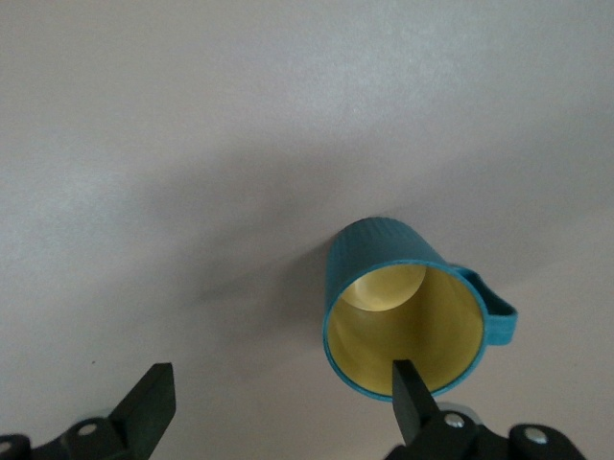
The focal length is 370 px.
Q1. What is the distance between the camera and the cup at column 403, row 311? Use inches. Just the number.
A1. 10.8

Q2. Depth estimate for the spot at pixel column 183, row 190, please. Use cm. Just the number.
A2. 26.5

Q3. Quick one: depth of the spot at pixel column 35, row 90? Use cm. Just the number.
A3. 24.9

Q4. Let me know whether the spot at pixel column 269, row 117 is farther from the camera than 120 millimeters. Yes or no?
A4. yes

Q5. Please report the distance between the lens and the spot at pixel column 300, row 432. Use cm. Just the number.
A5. 32.0

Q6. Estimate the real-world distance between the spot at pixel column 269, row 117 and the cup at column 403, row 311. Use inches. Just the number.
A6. 6.7

